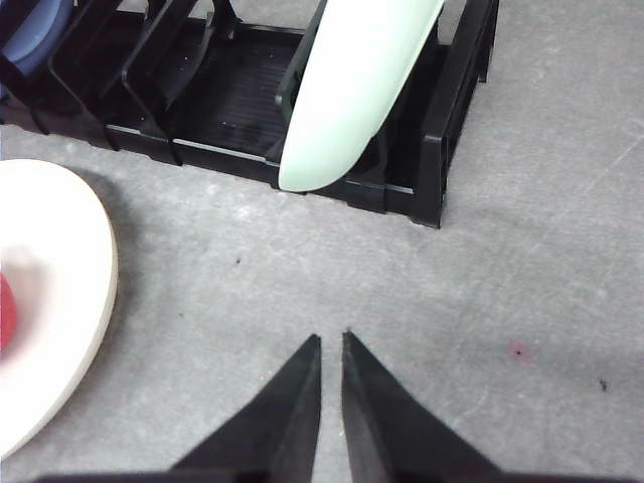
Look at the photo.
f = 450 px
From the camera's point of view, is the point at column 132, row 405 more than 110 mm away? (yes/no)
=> Yes
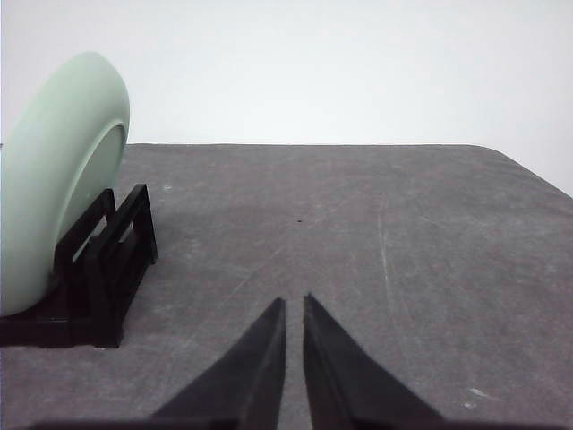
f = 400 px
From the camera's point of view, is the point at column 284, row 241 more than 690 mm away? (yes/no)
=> No
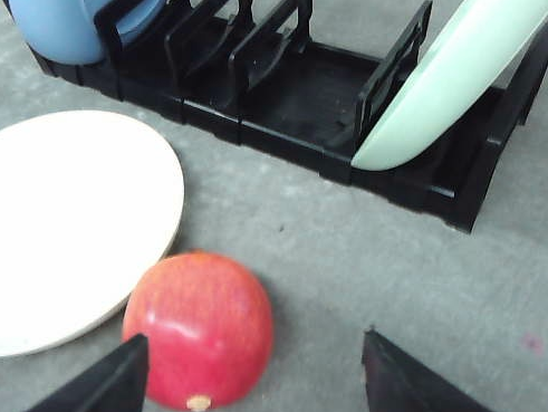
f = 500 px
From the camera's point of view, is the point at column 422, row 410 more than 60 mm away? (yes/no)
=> Yes
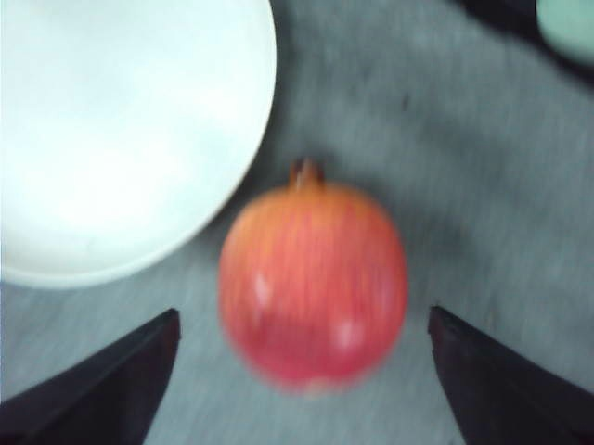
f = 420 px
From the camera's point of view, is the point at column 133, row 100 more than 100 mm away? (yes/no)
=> Yes
